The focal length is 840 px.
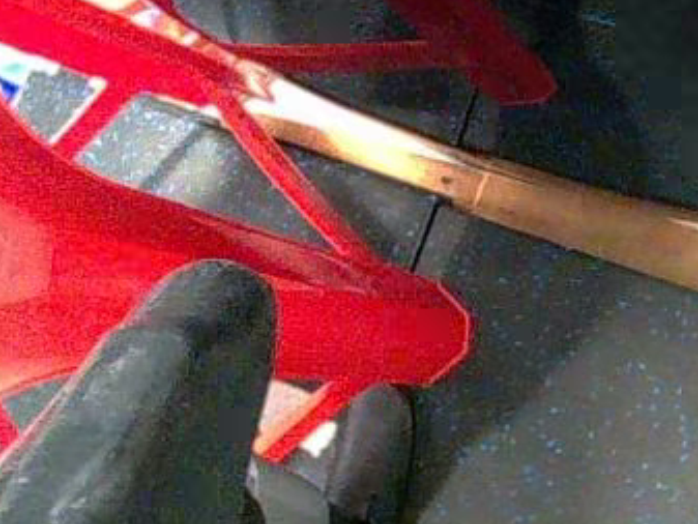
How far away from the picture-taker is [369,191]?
0.747 metres

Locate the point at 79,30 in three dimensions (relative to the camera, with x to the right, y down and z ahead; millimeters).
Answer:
(-197, -171, 629)

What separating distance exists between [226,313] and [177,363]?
0.012 metres

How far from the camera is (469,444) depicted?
666mm

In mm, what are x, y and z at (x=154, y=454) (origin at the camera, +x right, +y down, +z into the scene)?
(-15, 15, 66)

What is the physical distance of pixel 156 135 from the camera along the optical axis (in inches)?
33.24

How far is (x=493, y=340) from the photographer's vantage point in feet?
2.194

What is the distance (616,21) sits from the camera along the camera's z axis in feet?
1.933

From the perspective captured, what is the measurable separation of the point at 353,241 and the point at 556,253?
16.8 cm

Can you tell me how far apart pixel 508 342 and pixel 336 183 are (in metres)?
0.215

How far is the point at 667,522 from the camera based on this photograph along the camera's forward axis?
602mm

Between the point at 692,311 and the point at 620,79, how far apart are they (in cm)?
18.2

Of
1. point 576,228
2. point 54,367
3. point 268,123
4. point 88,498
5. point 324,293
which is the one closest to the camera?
point 88,498

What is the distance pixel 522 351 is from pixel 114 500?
0.618 metres

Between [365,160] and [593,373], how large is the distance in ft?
0.947

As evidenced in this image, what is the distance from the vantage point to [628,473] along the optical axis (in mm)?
616

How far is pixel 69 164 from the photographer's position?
399 millimetres

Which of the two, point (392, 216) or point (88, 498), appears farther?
point (392, 216)

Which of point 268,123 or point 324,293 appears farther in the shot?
point 268,123

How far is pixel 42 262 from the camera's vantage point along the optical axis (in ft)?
1.132

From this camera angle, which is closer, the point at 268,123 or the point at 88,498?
the point at 88,498

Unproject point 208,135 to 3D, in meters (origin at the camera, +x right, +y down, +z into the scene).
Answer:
(-0.135, -0.123, 0.824)

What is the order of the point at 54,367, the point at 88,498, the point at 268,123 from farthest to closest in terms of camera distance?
the point at 268,123 → the point at 54,367 → the point at 88,498
